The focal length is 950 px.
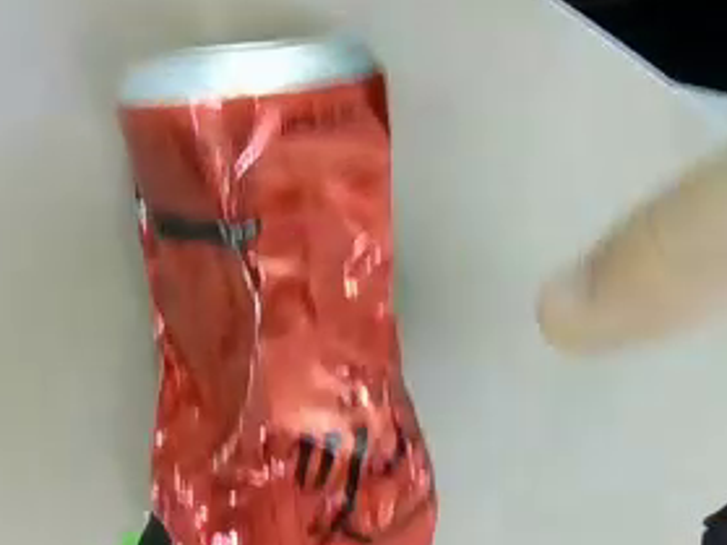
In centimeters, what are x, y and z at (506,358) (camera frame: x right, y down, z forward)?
(3.7, 2.2, 24.2)

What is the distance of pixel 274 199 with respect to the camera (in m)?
0.16

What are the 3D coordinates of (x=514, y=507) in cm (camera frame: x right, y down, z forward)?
(4.2, 6.5, 25.4)

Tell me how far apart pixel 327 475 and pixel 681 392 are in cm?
12.9

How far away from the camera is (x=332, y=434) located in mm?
182

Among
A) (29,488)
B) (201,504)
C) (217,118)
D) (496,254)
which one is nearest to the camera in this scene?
(217,118)

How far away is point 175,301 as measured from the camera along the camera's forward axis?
0.599ft

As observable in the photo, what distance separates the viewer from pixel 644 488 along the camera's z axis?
0.882 ft

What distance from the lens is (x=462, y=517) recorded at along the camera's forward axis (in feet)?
0.82

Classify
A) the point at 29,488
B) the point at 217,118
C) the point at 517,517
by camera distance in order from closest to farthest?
the point at 217,118 → the point at 29,488 → the point at 517,517

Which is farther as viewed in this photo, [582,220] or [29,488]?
[582,220]

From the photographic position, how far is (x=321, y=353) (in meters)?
0.18

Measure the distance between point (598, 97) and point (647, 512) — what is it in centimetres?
12.6

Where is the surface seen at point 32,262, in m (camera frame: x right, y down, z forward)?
(-0.072, -0.003, 0.197)

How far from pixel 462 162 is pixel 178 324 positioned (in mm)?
81

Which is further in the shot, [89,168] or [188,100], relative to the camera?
[89,168]

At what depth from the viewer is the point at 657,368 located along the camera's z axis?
259 millimetres

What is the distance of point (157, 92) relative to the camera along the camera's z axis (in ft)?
0.53

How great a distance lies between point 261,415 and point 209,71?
66mm

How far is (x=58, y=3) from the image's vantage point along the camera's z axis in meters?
0.19

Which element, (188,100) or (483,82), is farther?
(483,82)

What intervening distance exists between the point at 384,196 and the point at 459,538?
4.63 inches

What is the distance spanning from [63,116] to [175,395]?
63 mm
